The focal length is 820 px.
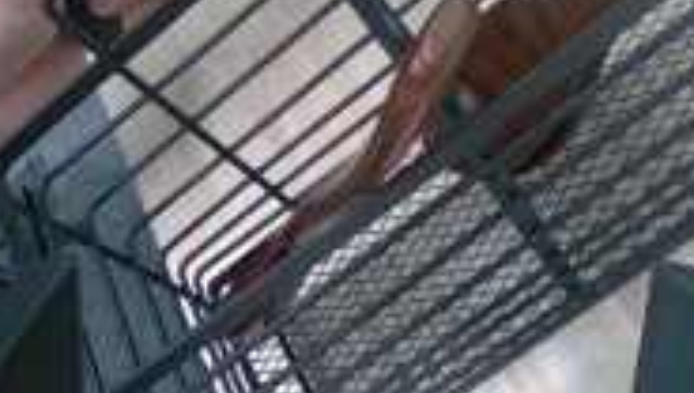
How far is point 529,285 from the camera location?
0.227 m

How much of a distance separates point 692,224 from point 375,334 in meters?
0.107

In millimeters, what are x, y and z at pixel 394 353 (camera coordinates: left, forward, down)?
(-15, 271, 52)

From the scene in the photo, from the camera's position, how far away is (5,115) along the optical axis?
0.291 m

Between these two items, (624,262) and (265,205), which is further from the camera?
(265,205)

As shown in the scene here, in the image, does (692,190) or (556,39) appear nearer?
(556,39)

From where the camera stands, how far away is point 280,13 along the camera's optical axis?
35.9 cm

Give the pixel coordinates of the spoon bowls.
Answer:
(462,77)

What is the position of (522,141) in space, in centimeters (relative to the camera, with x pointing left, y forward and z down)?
(-4.0, 19.7, -1.2)

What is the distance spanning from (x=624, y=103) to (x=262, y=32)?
0.159 m

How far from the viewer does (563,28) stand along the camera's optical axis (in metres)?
0.189

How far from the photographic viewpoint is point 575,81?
19.2cm

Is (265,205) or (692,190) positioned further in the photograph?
(265,205)

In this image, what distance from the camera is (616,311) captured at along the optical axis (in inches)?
9.68

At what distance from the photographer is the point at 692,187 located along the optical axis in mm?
225

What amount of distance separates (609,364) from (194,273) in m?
0.158

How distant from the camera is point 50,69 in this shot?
0.291m

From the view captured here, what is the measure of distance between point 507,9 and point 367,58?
0.392 ft
